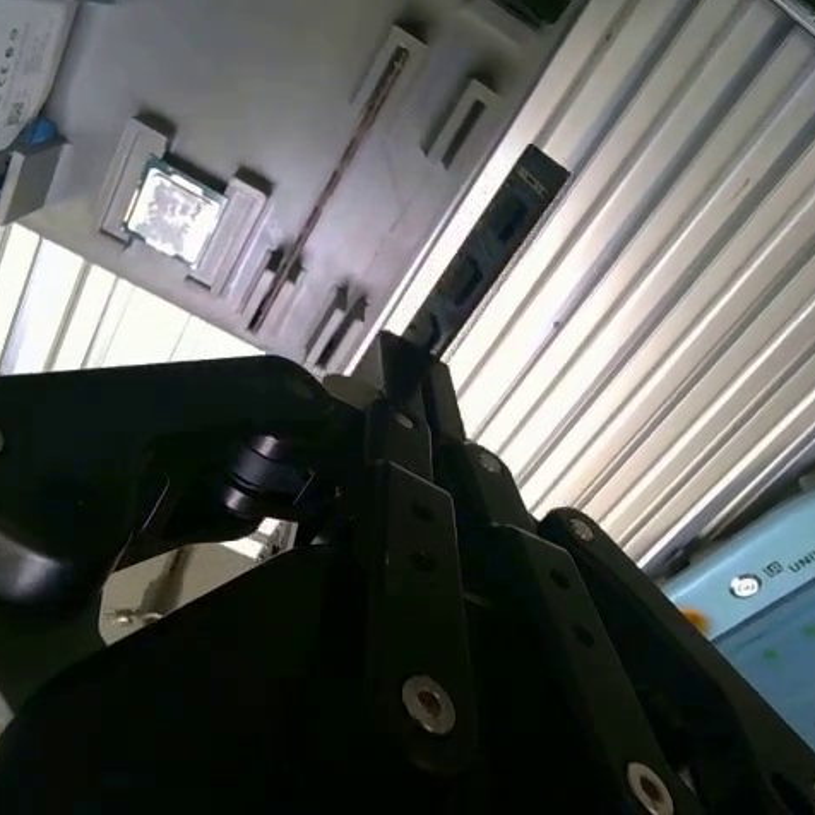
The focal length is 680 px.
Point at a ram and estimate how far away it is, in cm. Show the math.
Pixel: (487, 250)
Edge pixels: (417, 343), (551, 159)
Apparent size = √((551 - 417)² + (343 - 159)²) = 228 px
Real size ≈ 4.6 cm
Depth = focal length · real size / apparent size = 680 · 4.6 / 228 = 13.7 cm
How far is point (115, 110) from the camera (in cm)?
28.7
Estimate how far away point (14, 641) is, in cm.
6.6
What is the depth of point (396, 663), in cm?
6.6
